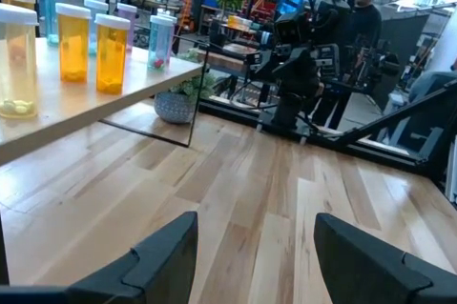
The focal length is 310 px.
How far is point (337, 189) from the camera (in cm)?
55.2
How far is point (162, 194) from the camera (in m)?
0.413
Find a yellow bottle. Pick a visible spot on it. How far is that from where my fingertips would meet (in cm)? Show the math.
Where the fingertips would meet: at (262, 228), depth ≈ 11.0 cm
Yellow bottle: at (114, 25), depth ≈ 25.3 cm
Forward = object depth − fingertip depth = 25.3 − 11.0 = 14.3 cm
Right of the fingertips ≈ -10.9 cm
Down from the fingertips ≈ -14.2 cm
Distance = √(forward² + right² + down²) = √(14.3² + (-10.9)² + (-14.2)²) = 22.9 cm
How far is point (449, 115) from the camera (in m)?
0.668
